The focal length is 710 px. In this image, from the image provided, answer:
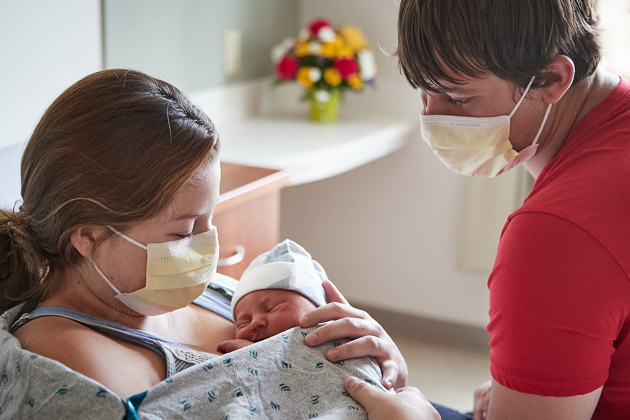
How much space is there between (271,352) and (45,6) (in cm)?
134

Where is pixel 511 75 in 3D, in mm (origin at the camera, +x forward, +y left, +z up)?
(1093, -302, 207)

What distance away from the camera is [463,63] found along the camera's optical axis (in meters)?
1.10

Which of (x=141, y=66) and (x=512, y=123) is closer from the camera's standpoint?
(x=512, y=123)

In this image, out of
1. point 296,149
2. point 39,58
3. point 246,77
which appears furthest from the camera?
point 246,77

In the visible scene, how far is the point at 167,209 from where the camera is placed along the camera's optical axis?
39.1 inches

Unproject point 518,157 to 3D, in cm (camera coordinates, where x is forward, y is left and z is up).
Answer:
(121, -35, 9)

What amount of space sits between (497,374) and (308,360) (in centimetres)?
28

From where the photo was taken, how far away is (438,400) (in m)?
2.56

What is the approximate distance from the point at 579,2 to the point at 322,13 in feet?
6.73

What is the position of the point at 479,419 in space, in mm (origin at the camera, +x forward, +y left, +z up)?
(1304, -304, -388)

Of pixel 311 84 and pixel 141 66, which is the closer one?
pixel 141 66

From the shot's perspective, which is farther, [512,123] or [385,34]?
[385,34]

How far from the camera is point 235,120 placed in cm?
277

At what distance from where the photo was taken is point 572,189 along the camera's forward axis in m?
0.97

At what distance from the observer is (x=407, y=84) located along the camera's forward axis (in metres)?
2.84

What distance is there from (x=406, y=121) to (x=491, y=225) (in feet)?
1.74

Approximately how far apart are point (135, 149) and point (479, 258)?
6.96 feet

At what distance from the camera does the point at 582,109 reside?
115 centimetres

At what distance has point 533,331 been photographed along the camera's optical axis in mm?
949

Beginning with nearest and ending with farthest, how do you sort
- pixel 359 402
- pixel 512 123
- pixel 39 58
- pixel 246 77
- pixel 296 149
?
pixel 359 402
pixel 512 123
pixel 39 58
pixel 296 149
pixel 246 77

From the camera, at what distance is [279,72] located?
2.72 metres

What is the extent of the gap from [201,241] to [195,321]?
207mm
